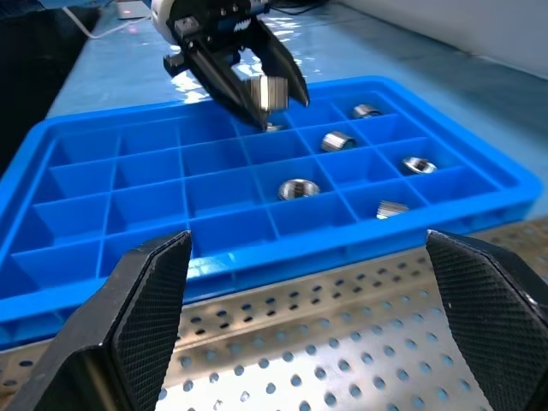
Is the spot at pixel <149, 207> farther from the camera than the spot at pixel <348, 387>, or is it the other way around?
I think the spot at pixel <149, 207>.
At what distance from the camera does the spot at pixel <373, 303> appear? Answer in centimetres.
22.6 cm, roughly.
I need to know which of the spot at pixel <451, 50> and the spot at pixel <271, 393> is farther from the camera.
The spot at pixel <451, 50> is deeper.
How far is the spot at pixel <342, 333> from me, looking through this camera? Answer in centimetres.
I'd say 21.1 cm.
Could you estimate how far the spot at pixel <358, 281> is from the camera? Answer in centimetres.
21.3 cm, roughly.
If you stretched a string from the spot at pixel <358, 281> straight to the spot at pixel <451, 50>, how long would it be? Answer in centimetres.
They're about 59.5 cm apart.
